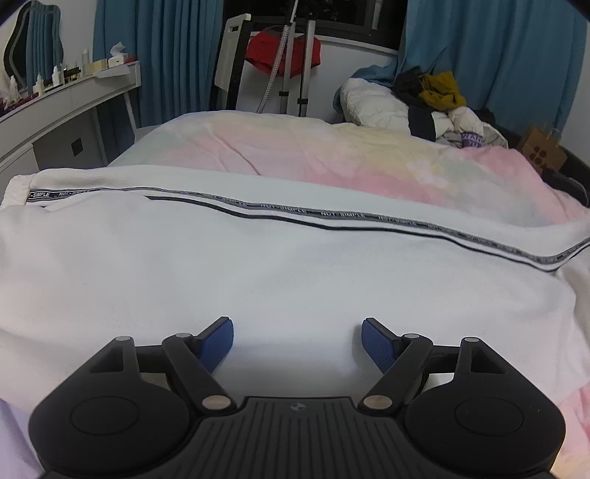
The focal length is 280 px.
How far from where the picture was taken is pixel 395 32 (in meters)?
1.165

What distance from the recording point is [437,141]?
954mm

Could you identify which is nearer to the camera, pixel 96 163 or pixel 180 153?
pixel 180 153

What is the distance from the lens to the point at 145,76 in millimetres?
1195

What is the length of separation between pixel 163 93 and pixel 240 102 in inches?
20.14

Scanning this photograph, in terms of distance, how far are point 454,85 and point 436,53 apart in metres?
0.277

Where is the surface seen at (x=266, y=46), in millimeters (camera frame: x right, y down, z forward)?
(-160, -1015, 1022)

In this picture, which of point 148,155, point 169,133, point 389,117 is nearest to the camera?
point 148,155

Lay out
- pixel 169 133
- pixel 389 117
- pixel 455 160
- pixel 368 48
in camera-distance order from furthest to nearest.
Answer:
pixel 368 48
pixel 389 117
pixel 455 160
pixel 169 133

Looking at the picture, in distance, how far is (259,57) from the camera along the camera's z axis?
3.496 ft

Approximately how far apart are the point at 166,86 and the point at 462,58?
1.772 metres

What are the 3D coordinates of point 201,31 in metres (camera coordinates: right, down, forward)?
(-0.543, -1.240, 1.048)

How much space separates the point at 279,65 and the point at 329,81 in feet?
1.084

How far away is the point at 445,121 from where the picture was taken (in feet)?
3.150

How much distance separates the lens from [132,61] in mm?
1084

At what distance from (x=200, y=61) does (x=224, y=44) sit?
0.969ft

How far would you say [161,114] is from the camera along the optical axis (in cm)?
139.2

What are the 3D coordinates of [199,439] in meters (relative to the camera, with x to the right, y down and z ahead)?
(-0.022, 0.040, 0.048)

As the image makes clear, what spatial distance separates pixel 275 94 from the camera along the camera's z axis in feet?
4.258

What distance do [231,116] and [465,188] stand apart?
16.62 inches

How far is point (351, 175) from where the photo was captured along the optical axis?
36.3 cm

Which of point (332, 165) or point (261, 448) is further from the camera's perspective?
point (332, 165)

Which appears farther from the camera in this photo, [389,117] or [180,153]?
[389,117]
